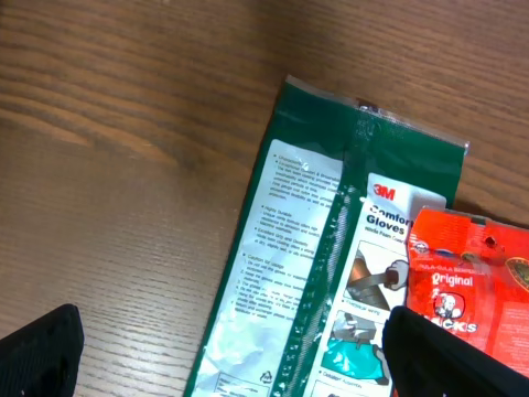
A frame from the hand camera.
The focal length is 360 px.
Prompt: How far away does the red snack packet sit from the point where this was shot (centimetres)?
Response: 22.7 centimetres

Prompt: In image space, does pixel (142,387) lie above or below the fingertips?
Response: below

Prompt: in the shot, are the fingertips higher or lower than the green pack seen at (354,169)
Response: lower

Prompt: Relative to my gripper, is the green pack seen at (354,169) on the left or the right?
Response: right

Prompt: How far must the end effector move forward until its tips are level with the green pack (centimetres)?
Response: 15.8 centimetres

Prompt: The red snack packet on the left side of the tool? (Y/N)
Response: N

